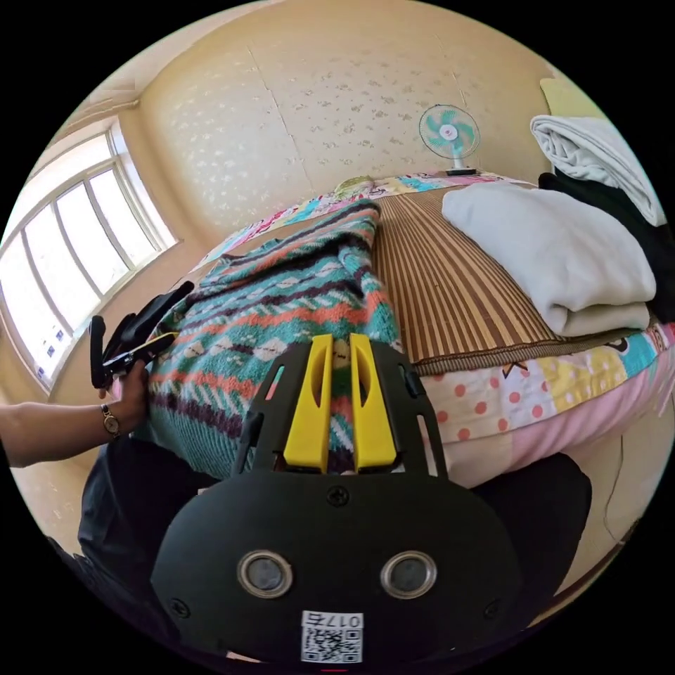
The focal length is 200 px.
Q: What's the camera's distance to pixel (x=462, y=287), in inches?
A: 8.0
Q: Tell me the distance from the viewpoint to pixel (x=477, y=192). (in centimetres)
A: 21.3
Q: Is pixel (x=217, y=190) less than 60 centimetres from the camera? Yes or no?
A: no
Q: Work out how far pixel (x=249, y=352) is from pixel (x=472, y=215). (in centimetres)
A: 37.5
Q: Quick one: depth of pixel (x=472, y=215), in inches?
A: 9.0
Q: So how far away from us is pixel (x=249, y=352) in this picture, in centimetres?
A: 20.8
